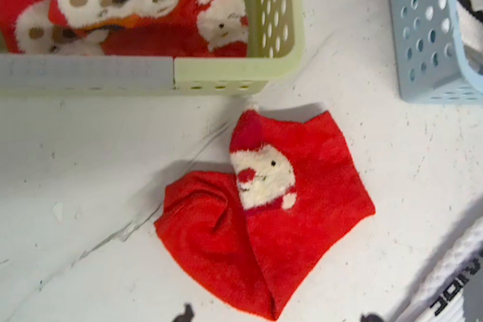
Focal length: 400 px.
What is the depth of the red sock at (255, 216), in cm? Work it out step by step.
Physical span ≈ 12.6 cm
Endpoints: (197, 280), (337, 128)
Span in pixels = √((337 − 197)² + (280 − 128)²) = 207 px
Distance = focal length × physical span ÷ span in pixels = 400 × 12.6 ÷ 207 = 24.3 cm
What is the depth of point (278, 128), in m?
0.260
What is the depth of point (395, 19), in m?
0.307
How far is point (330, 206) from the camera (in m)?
0.254
